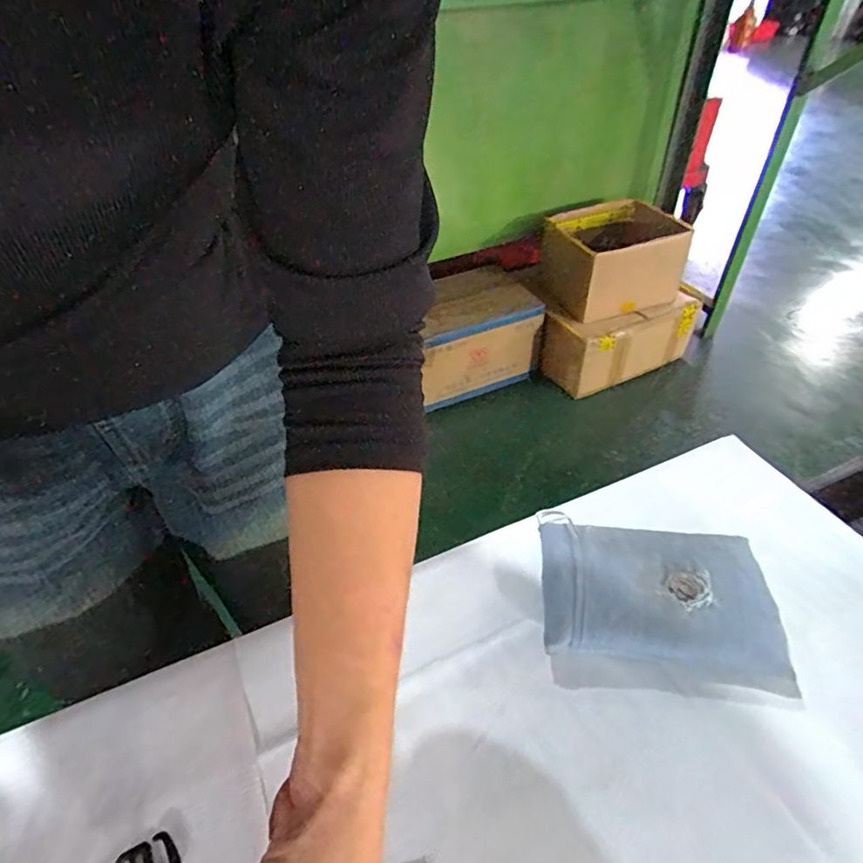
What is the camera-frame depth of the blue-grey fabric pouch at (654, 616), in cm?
41.0
